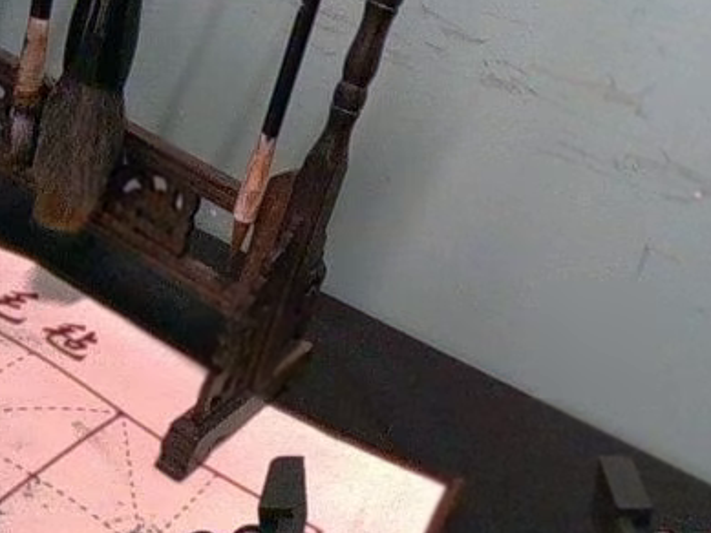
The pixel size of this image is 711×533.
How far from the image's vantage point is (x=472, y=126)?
0.392 meters

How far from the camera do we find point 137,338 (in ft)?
1.196

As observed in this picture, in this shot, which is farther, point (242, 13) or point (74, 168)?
point (242, 13)

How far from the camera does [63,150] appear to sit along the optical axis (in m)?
0.303

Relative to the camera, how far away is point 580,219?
387mm

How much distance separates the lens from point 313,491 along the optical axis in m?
0.315

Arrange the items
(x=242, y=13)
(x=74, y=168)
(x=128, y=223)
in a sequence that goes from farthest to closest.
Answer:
1. (x=242, y=13)
2. (x=128, y=223)
3. (x=74, y=168)

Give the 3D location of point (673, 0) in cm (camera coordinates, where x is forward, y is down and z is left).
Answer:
(33.7, -13.1, -15.6)

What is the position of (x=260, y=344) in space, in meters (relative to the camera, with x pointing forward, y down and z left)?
(0.310, 0.033, 0.040)

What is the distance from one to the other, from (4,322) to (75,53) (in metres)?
0.132

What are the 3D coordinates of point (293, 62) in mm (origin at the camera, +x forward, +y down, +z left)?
(264, -74, 22)

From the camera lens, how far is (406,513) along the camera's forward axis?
0.316 metres

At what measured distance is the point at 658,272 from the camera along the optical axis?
1.250ft

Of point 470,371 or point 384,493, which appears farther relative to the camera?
point 470,371

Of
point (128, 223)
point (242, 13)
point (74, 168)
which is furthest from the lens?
point (242, 13)

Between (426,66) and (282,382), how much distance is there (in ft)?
0.608

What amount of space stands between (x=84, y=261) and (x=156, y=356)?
8.3cm

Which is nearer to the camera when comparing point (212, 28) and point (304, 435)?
point (304, 435)

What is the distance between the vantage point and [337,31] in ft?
1.332

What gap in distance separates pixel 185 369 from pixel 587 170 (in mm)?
231

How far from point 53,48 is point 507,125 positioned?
298 mm

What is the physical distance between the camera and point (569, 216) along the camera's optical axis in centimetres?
38.9

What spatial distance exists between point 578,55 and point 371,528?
0.251 metres
